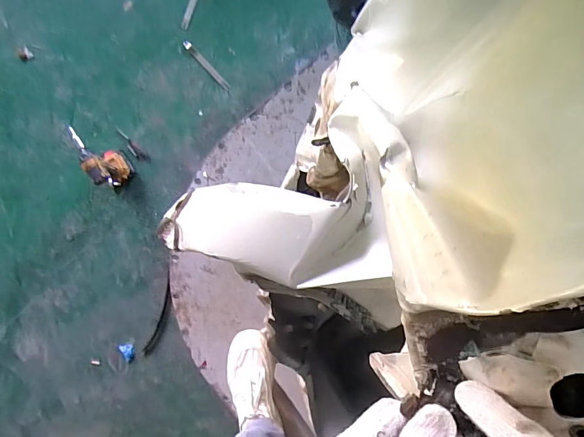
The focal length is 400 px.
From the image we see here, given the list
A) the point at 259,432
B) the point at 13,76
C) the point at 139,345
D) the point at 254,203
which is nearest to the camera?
the point at 254,203

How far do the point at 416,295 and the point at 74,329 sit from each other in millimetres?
1734

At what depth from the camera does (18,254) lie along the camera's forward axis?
1587mm

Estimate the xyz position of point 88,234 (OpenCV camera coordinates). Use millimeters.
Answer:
(-797, 63, 1583)

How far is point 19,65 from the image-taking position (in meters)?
1.45

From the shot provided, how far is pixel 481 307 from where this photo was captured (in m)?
0.23

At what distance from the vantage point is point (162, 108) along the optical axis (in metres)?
1.51

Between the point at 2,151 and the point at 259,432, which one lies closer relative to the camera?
the point at 259,432

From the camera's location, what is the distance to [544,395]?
0.25m

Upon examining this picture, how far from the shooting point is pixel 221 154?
1361 mm

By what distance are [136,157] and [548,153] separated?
1.50m

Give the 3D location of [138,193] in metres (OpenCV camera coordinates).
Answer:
(-0.592, -0.095, 1.558)

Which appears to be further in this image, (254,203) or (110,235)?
(110,235)

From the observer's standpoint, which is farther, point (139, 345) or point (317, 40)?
point (139, 345)

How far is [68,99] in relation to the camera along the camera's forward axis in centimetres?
150.4

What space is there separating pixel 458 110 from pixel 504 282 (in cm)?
14.6

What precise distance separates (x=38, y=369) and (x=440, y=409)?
184.7 cm

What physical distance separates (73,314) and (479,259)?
174.2 cm

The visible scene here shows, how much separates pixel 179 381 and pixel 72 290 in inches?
22.18

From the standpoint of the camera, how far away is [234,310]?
4.800 ft

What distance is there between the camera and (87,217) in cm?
157.1

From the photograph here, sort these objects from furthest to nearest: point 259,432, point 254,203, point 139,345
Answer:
point 139,345, point 259,432, point 254,203

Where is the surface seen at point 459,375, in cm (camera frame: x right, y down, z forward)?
(11.5, 10.8, 27.9)
